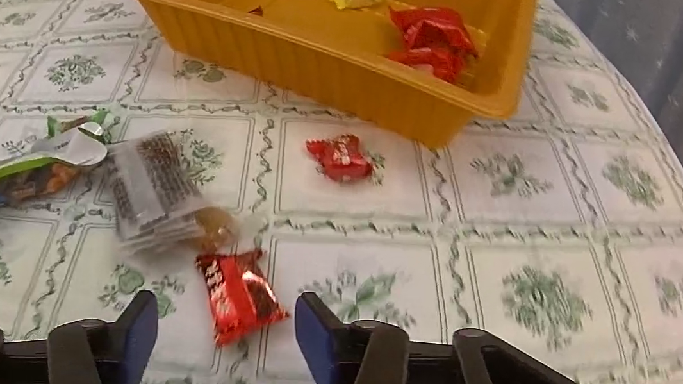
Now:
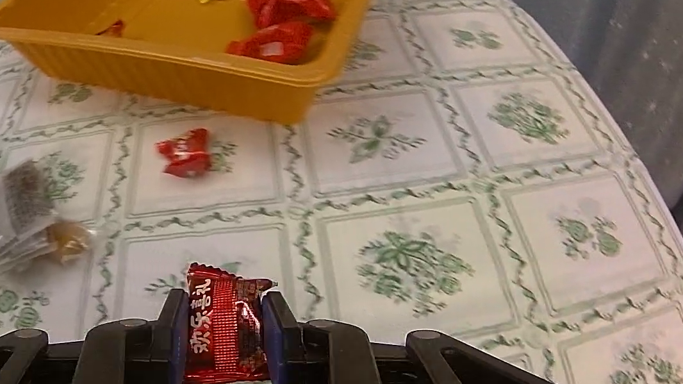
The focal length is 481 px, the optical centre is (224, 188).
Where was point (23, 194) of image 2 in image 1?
[169, 168]
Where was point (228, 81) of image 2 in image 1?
[395, 94]
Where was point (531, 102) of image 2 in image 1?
[635, 167]
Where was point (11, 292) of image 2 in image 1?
[136, 272]
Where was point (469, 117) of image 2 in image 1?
[587, 171]
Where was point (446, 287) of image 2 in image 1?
[572, 324]
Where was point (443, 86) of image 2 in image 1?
[565, 138]
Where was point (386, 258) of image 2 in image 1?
[524, 290]
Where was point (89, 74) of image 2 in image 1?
[229, 54]
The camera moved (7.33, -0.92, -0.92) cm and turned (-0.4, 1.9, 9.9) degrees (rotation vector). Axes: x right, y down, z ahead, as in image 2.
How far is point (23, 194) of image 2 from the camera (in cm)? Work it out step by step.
In image 1: (169, 168)
Lens distortion: too large to triangulate
Depth ≈ 24.8 cm
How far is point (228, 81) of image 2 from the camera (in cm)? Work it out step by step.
In image 1: (395, 94)
Lens distortion: too large to triangulate
Depth ≈ 26.1 cm
